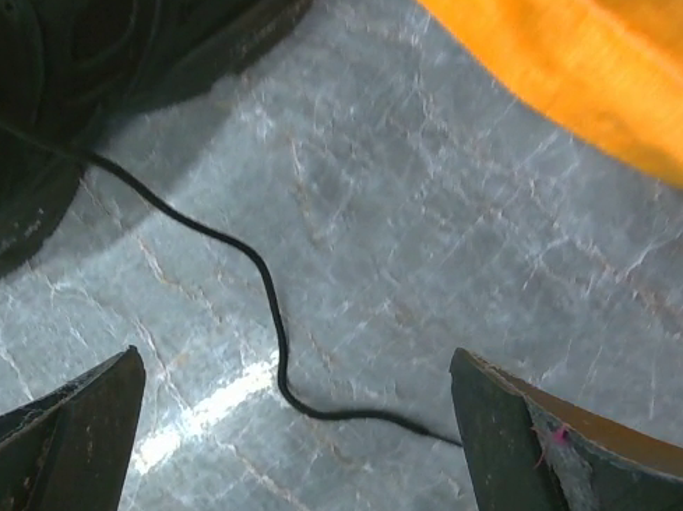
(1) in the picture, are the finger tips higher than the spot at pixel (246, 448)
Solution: Yes.
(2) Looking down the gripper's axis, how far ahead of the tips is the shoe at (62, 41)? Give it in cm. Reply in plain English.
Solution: To be level with the shoe at (62, 41), the gripper must still advance 9.0 cm.
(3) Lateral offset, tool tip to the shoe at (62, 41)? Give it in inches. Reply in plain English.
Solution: Lining my fingers up with the shoe at (62, 41) takes a sideways move of 2.9 in to the left.
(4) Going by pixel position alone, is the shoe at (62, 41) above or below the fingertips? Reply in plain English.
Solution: In the picture, the shoe at (62, 41) is above the fingertips.
